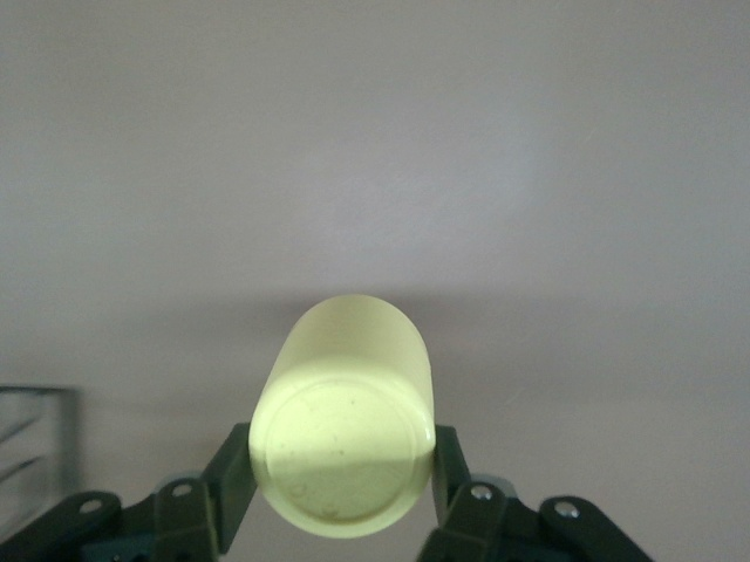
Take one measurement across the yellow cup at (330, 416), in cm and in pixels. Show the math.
Actual size ≈ 5.3 cm
Opposite edges: (253, 416), (433, 416)
Size in the image = 433 - 253 = 180 px
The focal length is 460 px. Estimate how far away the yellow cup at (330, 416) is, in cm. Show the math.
Distance from the camera = focal length × actual size / size in the image = 460 × 5.3 / 180 = 13.5 cm
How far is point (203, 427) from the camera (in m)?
0.351
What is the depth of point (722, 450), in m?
0.342
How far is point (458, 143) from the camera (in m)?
0.334
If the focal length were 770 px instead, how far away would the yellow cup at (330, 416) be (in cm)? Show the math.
Distance from the camera = focal length × actual size / size in the image = 770 × 5.3 / 180 = 22.7 cm
